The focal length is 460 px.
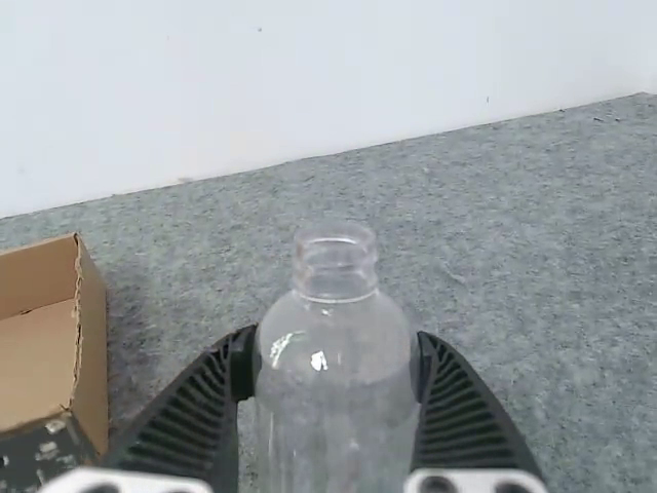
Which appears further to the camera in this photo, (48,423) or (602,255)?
(602,255)

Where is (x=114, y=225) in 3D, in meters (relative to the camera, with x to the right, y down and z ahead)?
(-0.207, -0.020, 0.429)

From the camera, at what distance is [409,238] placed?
0.38 metres

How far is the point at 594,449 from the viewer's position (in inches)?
9.12

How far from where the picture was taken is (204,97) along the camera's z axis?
1.437ft

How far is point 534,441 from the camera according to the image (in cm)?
23.7

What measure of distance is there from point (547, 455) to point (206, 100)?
393mm

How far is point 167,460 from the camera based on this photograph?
0.266 ft

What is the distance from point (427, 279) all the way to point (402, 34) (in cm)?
25.6

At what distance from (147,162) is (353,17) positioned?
0.24 metres

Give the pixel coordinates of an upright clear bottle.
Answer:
[334,309]

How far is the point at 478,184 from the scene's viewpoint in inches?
16.94

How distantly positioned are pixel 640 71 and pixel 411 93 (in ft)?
0.94

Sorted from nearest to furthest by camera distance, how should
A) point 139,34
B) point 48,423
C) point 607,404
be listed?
1. point 48,423
2. point 607,404
3. point 139,34

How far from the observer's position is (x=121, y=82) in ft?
1.35

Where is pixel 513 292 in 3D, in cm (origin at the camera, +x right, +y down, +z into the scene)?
(12.2, 3.1, 32.1)

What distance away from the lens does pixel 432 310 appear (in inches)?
12.31

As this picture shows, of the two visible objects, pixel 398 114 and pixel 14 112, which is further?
pixel 398 114
